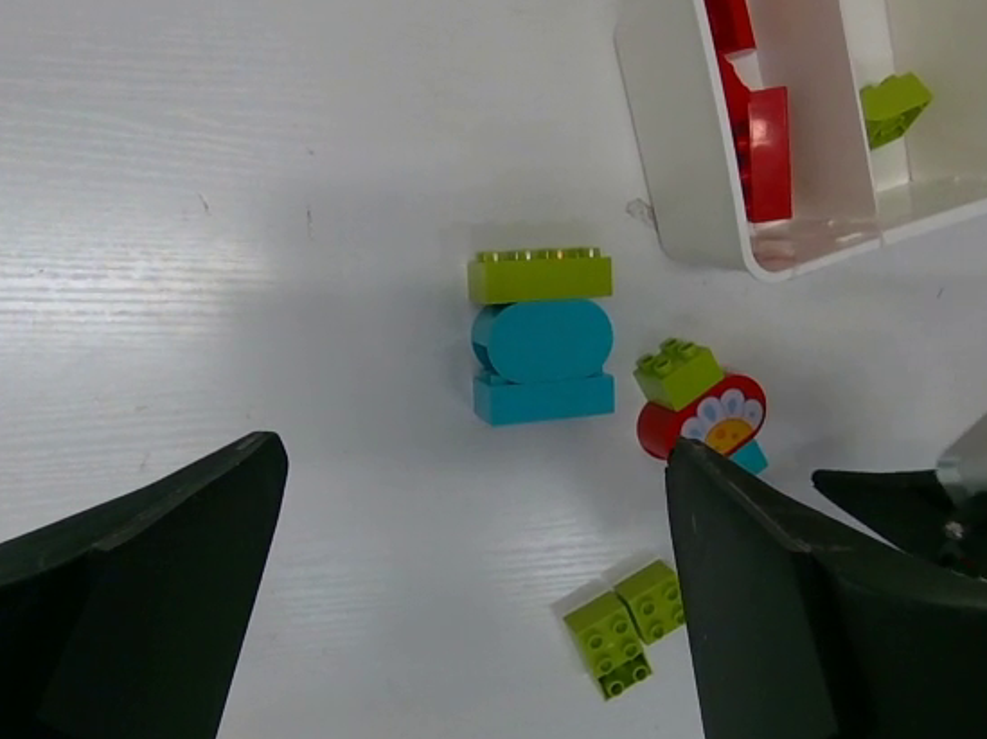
Prompt: Let me know if the lime green lego at pixel 554,272 or the lime brick at pixel 603,628 is nearer to the fingertips.
Response: The lime green lego

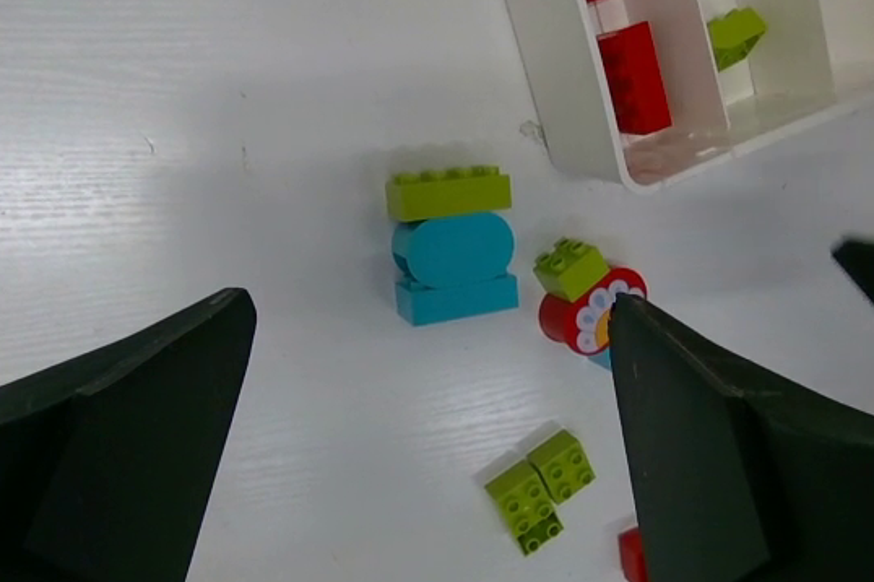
Prompt: Let me know if the lime brick at pixel 517,490 or the lime green lego at pixel 426,195 is nearer to the fingertips.
Response: The lime green lego

